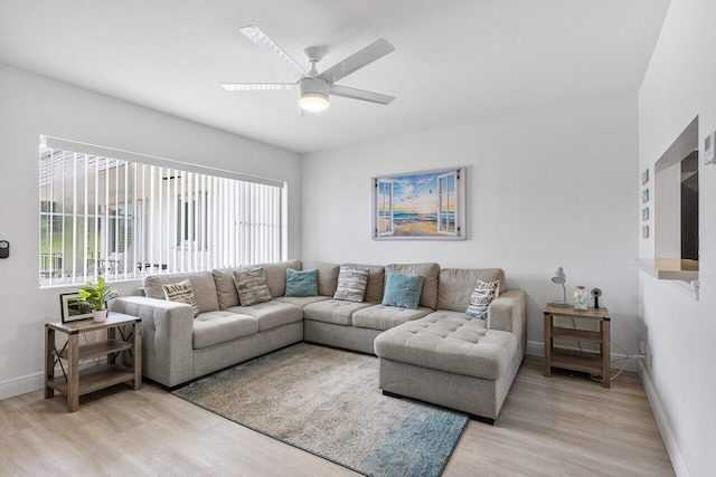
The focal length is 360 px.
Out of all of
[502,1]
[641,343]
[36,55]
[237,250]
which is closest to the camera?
[502,1]

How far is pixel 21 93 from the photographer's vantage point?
2.86 metres

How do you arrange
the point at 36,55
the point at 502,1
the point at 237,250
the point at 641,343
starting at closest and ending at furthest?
1. the point at 502,1
2. the point at 36,55
3. the point at 641,343
4. the point at 237,250

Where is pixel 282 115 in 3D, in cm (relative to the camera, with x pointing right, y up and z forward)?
(-82, 134, 388)

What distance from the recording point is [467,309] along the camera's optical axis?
12.3ft

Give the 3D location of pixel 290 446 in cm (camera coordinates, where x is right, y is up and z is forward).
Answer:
(-41, -126, 215)

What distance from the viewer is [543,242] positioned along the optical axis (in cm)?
378

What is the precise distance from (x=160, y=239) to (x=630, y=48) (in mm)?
4536

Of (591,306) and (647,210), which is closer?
(647,210)

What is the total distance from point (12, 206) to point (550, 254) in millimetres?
4871

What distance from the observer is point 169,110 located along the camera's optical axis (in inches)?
146

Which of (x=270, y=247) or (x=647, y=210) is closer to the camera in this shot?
(x=647, y=210)

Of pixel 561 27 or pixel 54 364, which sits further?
pixel 54 364

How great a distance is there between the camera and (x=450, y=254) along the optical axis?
14.3ft

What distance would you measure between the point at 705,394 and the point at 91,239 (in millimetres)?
4424

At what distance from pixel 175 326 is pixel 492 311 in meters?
2.63

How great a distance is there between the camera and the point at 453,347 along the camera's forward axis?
2531 mm

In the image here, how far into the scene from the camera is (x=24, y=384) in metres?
2.86

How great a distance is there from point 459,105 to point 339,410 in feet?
9.93

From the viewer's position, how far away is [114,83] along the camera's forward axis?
3.06 m

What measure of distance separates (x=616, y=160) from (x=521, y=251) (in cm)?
123

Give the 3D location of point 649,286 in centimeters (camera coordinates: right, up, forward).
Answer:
(229, -38, 280)

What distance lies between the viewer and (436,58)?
2.64m
